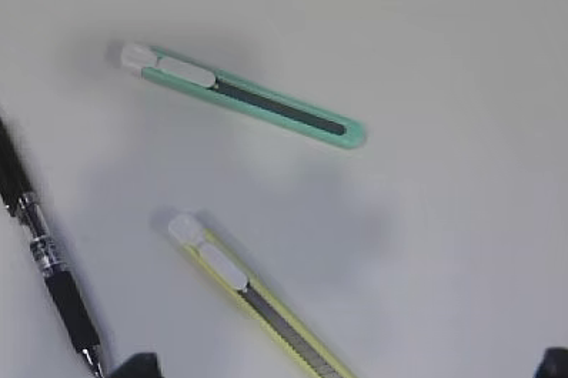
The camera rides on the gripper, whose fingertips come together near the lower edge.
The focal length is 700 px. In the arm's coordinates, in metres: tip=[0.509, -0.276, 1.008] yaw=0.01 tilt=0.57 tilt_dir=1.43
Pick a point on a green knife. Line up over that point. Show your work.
Green knife: pixel (244, 99)
Spot straight below the gripper: (293, 339)
Offset right in the picture ≈ -0.026 m
Offset up in the picture ≈ 0.121 m
Picture right, in the arm's axes = (cos(yaw), sin(yaw)) = (cos(0.01), sin(0.01)) = (1.000, 0.010)
Picture up, in the arm's axes = (-sin(yaw), cos(yaw)) = (-0.010, 1.000)
Move = offset right × picture right + offset up × picture up = -0.026 × (1.000, 0.010) + 0.121 × (-0.010, 1.000) = (-0.027, 0.121) m
Target = tip + move = (0.509, -0.276) + (-0.027, 0.121) = (0.482, -0.155) m
Length of the move = √((-0.027)² + 0.121²) = 0.124 m
Lined up already (within 0.02 m)? 0.124 ≥ 0.02, so no
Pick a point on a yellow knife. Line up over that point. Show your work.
Yellow knife: pixel (264, 311)
Spot straight below the gripper: (293, 339)
Offset right in the picture ≈ -0.014 m
Offset up in the picture ≈ 0.013 m
Picture right, in the arm's axes = (cos(yaw), sin(yaw)) = (cos(0.01), sin(0.01)) = (1.000, 0.010)
Picture up, in the arm's axes = (-sin(yaw), cos(yaw)) = (-0.010, 1.000)
Move = offset right × picture right + offset up × picture up = -0.014 × (1.000, 0.010) + 0.013 × (-0.010, 1.000) = (-0.014, 0.013) m
Target = tip + move = (0.509, -0.276) + (-0.014, 0.013) = (0.495, -0.263) m
Length of the move = √((-0.014)² + 0.013²) = 0.019 m
Lined up already (within 0.02 m)? 0.019 < 0.02, so yes
